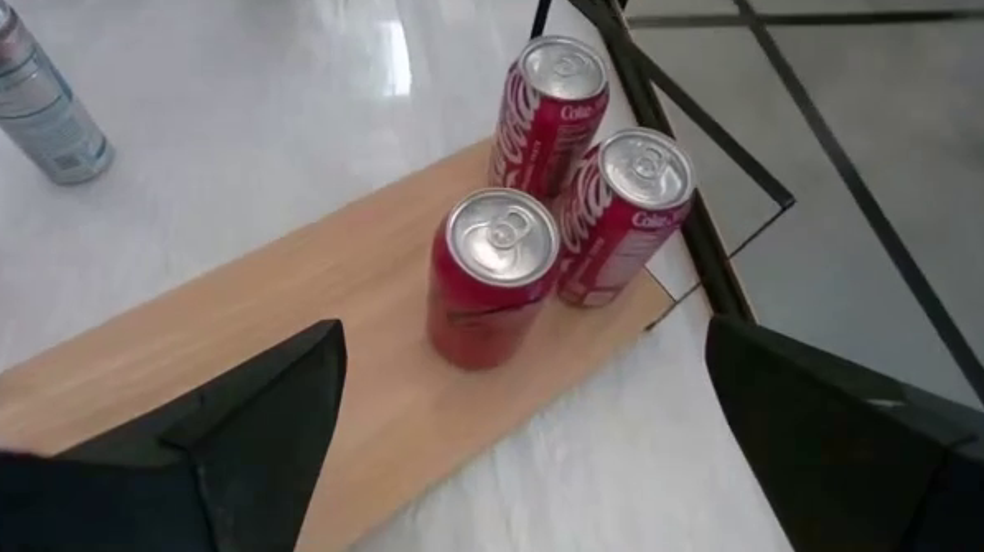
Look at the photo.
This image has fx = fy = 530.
Question: Relative to the slim blue-and-silver aluminium can located at (4, 70), which way, left or right in the camera view, is the gripper's sideways misalignment?
A) right B) left
Answer: A

Question: If I want to set a napkin beside the slim blue-and-silver aluminium can located at (4, 70) on the side away from the glossy red can located at (622, 208), which side of the slim blue-and-silver aluminium can located at (4, 70) is that in the image, right or left?
A) right B) left
Answer: B

Question: Trimming the picture strip by strip from its bottom, does the slim blue-and-silver aluminium can located at (4, 70) survive longer than the lid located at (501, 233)?
A) yes B) no
Answer: A

